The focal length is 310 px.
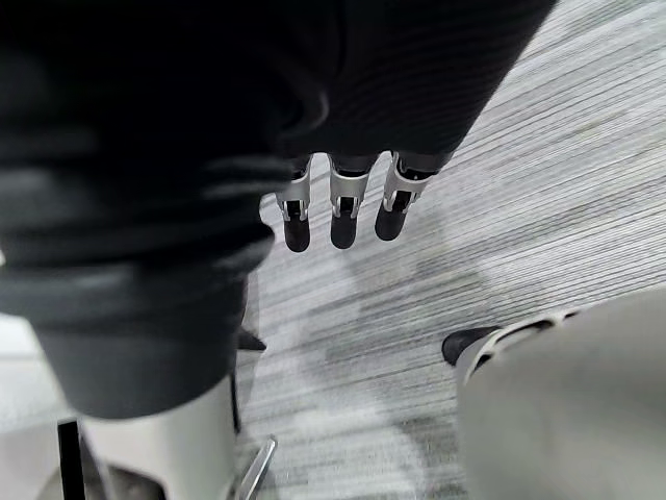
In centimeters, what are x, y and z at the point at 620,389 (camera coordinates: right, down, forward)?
(11.0, 4.6, 11.3)

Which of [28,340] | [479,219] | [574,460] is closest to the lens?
[574,460]

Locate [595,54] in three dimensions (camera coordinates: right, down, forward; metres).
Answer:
(0.441, -0.338, 0.490)

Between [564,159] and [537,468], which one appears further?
[564,159]

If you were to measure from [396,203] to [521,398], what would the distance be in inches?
4.21

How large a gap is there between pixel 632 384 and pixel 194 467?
14.7 centimetres

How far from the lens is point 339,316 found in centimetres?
60.7

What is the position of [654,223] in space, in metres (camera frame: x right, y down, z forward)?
(0.475, -0.059, 0.437)

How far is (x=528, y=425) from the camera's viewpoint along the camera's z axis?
0.437ft

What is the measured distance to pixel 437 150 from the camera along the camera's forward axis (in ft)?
0.286

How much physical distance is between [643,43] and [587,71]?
0.089 meters

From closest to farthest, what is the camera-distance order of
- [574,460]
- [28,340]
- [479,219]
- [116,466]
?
[116,466], [574,460], [28,340], [479,219]

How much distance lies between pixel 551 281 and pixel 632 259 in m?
0.107

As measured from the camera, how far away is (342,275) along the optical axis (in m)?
0.612

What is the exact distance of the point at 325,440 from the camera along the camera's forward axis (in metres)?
0.592

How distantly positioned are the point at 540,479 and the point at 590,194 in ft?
1.694

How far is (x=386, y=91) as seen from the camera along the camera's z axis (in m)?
0.060

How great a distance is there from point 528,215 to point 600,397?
0.463m

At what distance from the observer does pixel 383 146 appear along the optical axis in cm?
8.1

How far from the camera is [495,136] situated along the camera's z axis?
533 mm

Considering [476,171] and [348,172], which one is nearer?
[348,172]

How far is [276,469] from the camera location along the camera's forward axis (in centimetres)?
62.7
